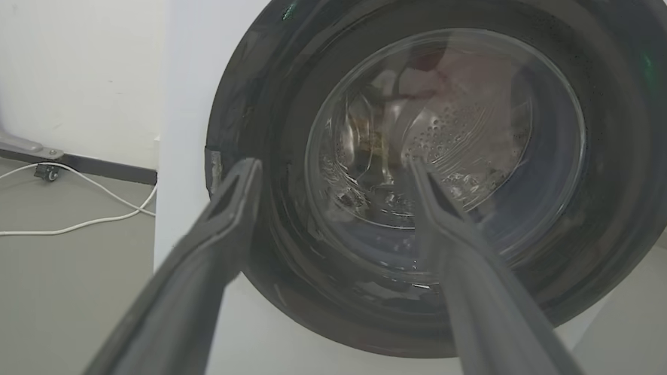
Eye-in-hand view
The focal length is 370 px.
the spot at pixel [397, 245] → the spot at pixel [594, 33] length (inches) ... 13.4
depth of the spot at pixel [397, 245] (inches) ... 20.8
the spot at pixel [546, 342] to the spot at pixel [137, 83] dist (inches) ... 44.5
farthest of the spot at pixel [137, 83] and the spot at pixel [352, 367] ... spot at pixel [137, 83]
measured depth of the spot at pixel [416, 355] (inches) ... 20.9
the spot at pixel [352, 345] camera depth (inches) ... 20.6
the spot at pixel [352, 367] → the spot at pixel [416, 355] length (inches) ... 4.6
the spot at pixel [594, 33] z distance from camera (inches) ... 12.8
